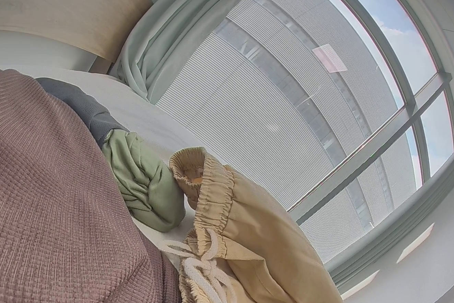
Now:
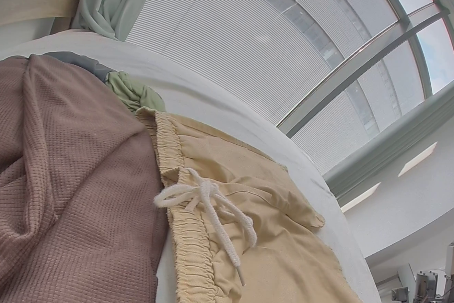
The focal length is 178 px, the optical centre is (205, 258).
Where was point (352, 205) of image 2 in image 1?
[351, 293]
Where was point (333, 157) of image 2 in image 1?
[333, 248]
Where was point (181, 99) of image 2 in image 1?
hidden
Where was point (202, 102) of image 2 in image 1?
hidden
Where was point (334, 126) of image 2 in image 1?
[337, 218]
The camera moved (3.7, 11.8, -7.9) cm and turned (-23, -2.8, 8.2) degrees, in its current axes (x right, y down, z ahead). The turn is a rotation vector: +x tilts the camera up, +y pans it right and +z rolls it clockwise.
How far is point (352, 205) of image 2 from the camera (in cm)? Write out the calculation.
In image 1: (351, 293)
Lens distortion: too large to triangulate
Estimated depth ≈ 165.2 cm
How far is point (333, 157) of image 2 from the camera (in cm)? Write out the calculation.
In image 1: (333, 248)
Lens distortion: too large to triangulate
Estimated depth ≈ 136.7 cm
